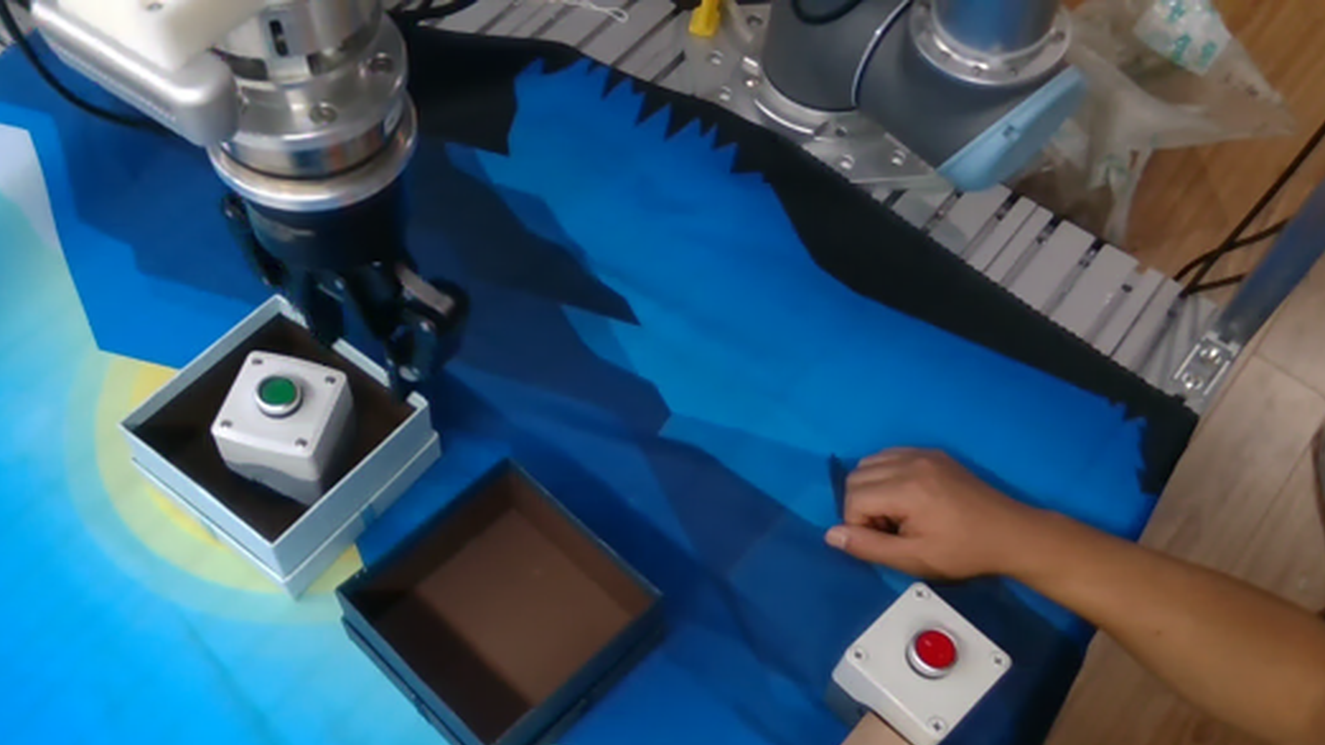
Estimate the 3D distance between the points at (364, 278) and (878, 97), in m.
0.52
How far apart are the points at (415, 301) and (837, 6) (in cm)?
51.8
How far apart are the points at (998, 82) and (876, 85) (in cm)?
10.8
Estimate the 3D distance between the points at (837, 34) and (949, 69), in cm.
11.6
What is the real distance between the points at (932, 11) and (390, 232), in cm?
49.6
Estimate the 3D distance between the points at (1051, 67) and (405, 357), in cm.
52.9
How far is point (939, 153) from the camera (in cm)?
89.2
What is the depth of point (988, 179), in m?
0.88
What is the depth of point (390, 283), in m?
0.54
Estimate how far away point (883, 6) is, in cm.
89.0
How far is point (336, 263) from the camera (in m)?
0.52
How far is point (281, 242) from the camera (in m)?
0.52
